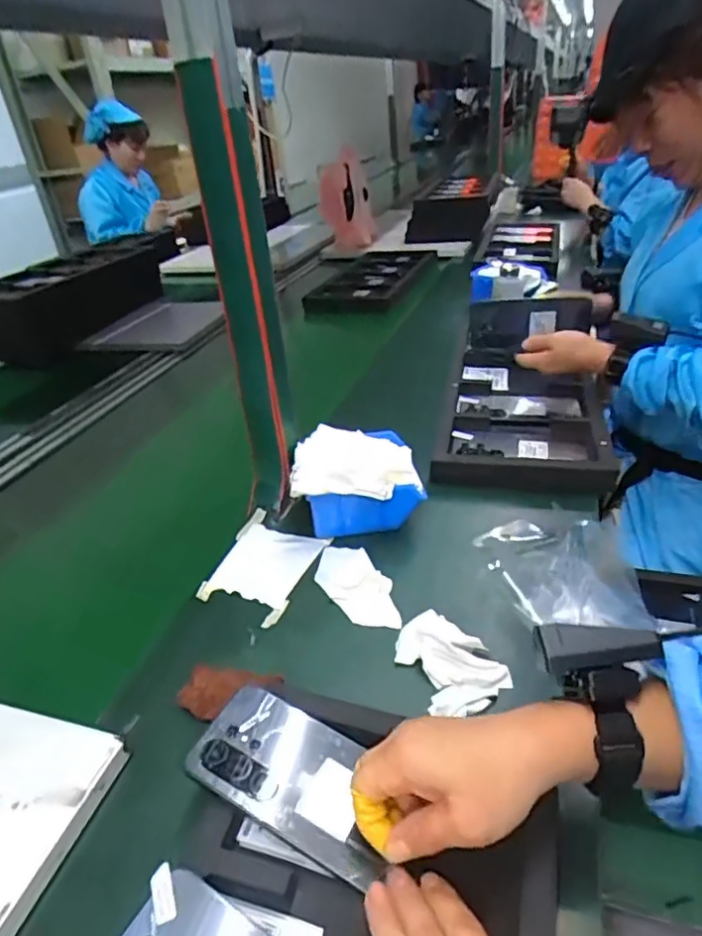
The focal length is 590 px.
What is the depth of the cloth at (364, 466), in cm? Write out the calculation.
Edges: (289, 476), (421, 481)
Real size across the line of sight ≈ 15.1 cm
Size in pixels = √((421 - 289)² + (481 - 476)²) = 132 px
Depth = focal length · real size / size in pixels = 590 · 15.1 / 132 = 67.5 cm
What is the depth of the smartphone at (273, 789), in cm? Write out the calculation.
Edges: (194, 745), (384, 873)
Real size across the line of sight ≈ 15.7 cm
Size in pixels = √((384 - 194)² + (873 - 745)²) = 229 px
Depth = focal length · real size / size in pixels = 590 · 15.7 / 229 = 40.4 cm
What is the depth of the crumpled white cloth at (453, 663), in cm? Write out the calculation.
Edges: (409, 621), (484, 711)
Real size across the line of sight ≈ 10.0 cm
Size in pixels = √((484 - 409)² + (711 - 621)²) = 117 px
Depth = focal length · real size / size in pixels = 590 · 10.0 / 117 = 50.4 cm
